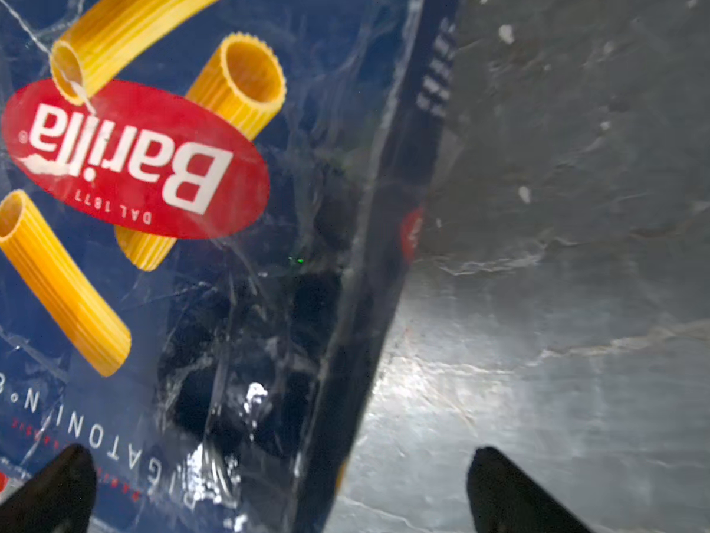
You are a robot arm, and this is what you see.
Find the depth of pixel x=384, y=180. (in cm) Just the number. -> 8.3
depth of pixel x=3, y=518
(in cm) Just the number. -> 6.2
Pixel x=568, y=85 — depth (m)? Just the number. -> 0.157
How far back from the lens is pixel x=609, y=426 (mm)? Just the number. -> 177
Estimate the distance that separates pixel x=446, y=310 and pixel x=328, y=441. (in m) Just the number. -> 0.094
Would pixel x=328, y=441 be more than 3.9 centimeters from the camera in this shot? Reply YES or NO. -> YES.
